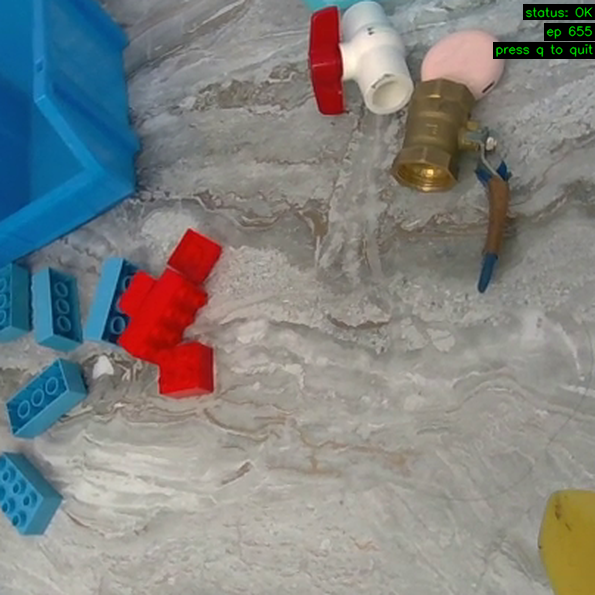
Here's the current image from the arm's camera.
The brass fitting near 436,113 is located 29.5 cm from the end effector's fingertips.
